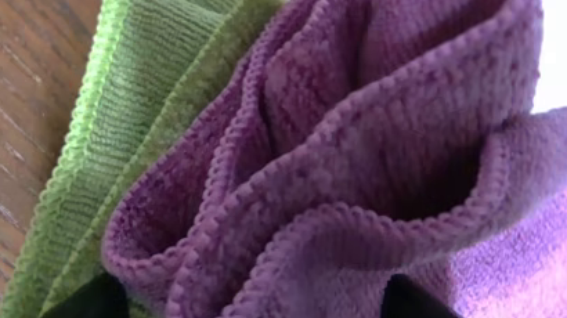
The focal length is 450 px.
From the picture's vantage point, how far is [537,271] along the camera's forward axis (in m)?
0.133

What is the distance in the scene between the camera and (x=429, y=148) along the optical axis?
0.289 ft

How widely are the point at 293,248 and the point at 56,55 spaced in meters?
0.092

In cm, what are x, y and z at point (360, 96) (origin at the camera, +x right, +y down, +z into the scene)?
(1.4, -1.1, 8.1)

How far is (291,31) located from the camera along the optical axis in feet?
0.343

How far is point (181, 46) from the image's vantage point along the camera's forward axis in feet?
0.372

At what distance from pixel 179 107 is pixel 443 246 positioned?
6.6 centimetres

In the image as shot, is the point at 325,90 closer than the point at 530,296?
Yes

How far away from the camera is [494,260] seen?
12.3cm

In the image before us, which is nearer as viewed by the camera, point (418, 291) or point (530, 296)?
point (418, 291)

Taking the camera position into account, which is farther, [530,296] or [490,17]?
[530,296]

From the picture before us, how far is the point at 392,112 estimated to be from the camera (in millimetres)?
82

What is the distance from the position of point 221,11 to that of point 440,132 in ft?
0.249

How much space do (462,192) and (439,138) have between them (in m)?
0.015

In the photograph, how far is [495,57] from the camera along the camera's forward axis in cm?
8.0

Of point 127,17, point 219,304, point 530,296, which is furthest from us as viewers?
point 530,296

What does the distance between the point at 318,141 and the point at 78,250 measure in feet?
0.190

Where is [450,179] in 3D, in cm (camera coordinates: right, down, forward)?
(3.3, 0.4, 9.3)

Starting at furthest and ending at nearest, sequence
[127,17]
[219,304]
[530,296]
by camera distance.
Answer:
[530,296] → [127,17] → [219,304]

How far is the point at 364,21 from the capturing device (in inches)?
4.02

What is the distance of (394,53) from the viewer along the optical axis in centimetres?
9.3

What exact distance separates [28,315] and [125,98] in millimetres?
51

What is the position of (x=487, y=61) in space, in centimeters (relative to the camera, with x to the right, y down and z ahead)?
(3.5, -1.7, 8.0)
